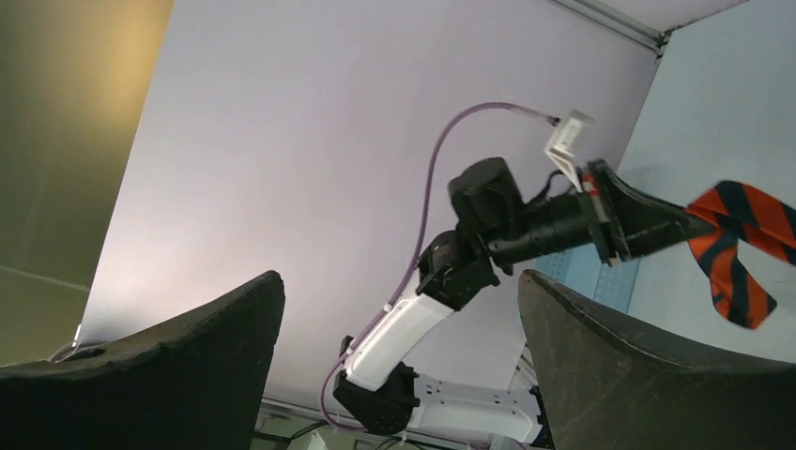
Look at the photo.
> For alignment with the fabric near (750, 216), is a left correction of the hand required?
No
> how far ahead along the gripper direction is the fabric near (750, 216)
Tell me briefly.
The axial distance from the jaws to the fabric near (750, 216) is 15.0 centimeters.
